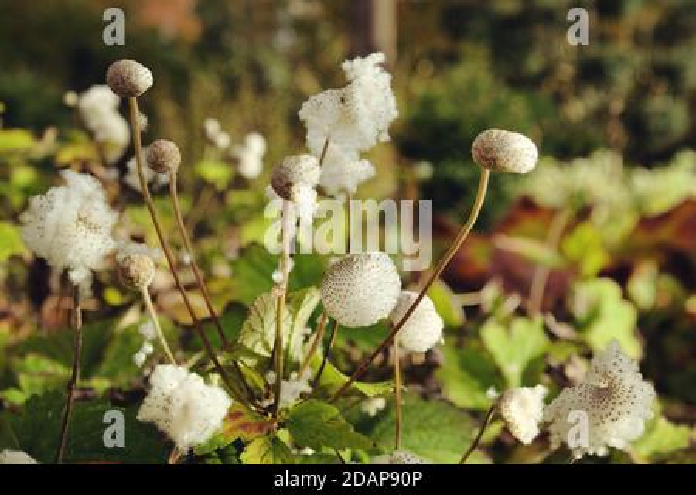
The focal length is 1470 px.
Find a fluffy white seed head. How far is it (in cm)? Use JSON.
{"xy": [71, 228], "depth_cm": 30.0}
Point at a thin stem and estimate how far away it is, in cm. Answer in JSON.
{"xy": [169, 252], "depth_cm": 31.8}
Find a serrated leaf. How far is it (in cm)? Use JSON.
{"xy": [427, 430], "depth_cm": 37.5}
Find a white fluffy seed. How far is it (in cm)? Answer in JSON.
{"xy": [361, 290], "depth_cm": 29.9}
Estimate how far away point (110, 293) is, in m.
0.453
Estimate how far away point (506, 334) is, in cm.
44.7
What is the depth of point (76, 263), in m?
0.302
